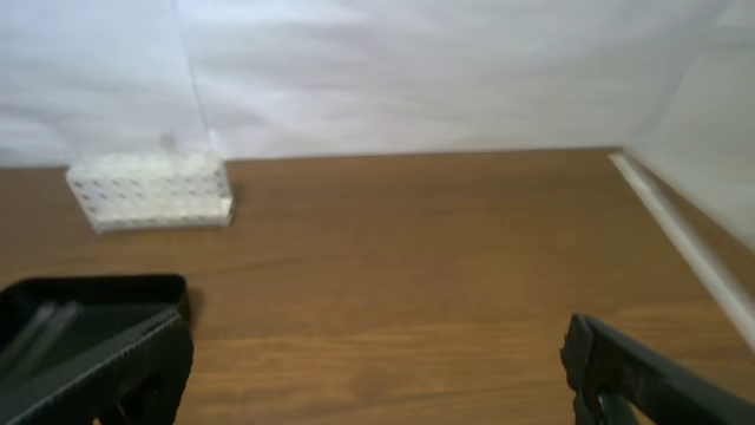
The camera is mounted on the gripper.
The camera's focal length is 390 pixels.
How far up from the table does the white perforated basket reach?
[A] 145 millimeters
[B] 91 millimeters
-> [B] 91 millimeters
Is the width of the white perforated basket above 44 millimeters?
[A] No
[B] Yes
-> [B] Yes
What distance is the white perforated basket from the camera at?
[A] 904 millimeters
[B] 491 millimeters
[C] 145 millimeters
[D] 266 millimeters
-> [B] 491 millimeters
